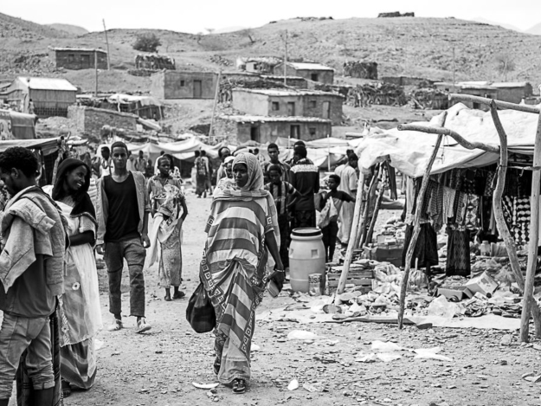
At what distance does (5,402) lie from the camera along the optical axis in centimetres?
384

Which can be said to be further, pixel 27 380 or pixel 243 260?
pixel 243 260

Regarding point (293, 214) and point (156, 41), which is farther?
point (156, 41)

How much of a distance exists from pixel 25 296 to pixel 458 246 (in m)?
6.05

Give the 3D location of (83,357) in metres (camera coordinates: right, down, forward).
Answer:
(-1.21, 1.00, 4.90)

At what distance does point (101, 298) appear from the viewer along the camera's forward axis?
871 cm

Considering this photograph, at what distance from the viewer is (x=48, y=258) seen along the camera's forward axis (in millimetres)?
3961

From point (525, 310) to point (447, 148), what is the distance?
2.46 metres

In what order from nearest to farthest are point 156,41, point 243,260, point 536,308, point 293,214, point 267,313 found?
1. point 243,260
2. point 536,308
3. point 267,313
4. point 293,214
5. point 156,41

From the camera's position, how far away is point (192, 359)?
5881 mm

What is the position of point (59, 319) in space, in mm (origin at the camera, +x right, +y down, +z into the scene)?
(-1300, 719, 4642)

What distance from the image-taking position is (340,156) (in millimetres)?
25396

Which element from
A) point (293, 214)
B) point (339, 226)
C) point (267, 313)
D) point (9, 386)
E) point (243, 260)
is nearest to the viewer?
point (9, 386)

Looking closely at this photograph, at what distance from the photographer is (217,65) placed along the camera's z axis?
215 ft

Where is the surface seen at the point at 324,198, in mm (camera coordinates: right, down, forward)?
(740, -60, 10428)

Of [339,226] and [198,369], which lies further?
[339,226]

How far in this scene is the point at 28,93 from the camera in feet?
127

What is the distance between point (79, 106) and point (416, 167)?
31.1m

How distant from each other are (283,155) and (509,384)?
2077 centimetres

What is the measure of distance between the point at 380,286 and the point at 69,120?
3162 centimetres

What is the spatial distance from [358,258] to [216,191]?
5.33 metres

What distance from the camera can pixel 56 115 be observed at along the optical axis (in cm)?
3994

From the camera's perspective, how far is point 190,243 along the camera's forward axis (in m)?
13.3
